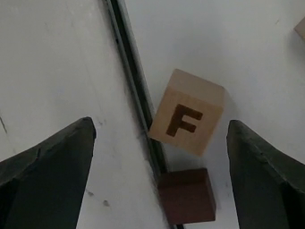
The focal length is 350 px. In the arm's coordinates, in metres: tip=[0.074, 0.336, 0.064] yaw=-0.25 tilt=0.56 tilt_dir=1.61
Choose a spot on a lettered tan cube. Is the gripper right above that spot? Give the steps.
Lettered tan cube: at (187, 113)
Spot straight below the gripper: (170, 104)
Gap right in the picture ≈ 0.009 m
Gap up in the picture ≈ -0.005 m
Picture right, in the arm's axes = (cos(yaw), sin(yaw)) = (cos(-0.25), sin(-0.25)) = (0.969, -0.247)
Picture up, in the arm's axes = (-sin(yaw), cos(yaw)) = (0.247, 0.969)
Move = gap right · picture right + gap up · picture up = 0.009 · (0.969, -0.247) + (-0.005) · (0.247, 0.969) = (0.007, -0.007) m
New position = tip + move = (0.074, 0.336) + (0.007, -0.007) = (0.081, 0.329) m
Distance to move = √(0.007² + (-0.007)²) = 0.010 m
Lined up (within 0.02 m)? 0.010 < 0.02, so yes
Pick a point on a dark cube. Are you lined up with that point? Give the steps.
Dark cube: at (187, 196)
Spot straight below the gripper: (170, 104)
Gap right in the picture ≈ 0.007 m
Gap up in the picture ≈ -0.065 m
Picture right, in the arm's axes = (cos(yaw), sin(yaw)) = (cos(-0.25), sin(-0.25)) = (0.969, -0.247)
Picture up, in the arm's axes = (-sin(yaw), cos(yaw)) = (0.247, 0.969)
Move = gap right · picture right + gap up · picture up = 0.007 · (0.969, -0.247) + (-0.065) · (0.247, 0.969) = (-0.009, -0.065) m
New position = tip + move = (0.074, 0.336) + (-0.009, -0.065) = (0.065, 0.271) m
Distance to move = √((-0.009)² + (-0.065)²) = 0.066 m
Lined up (within 0.02 m)? 0.066 ≥ 0.02, so no
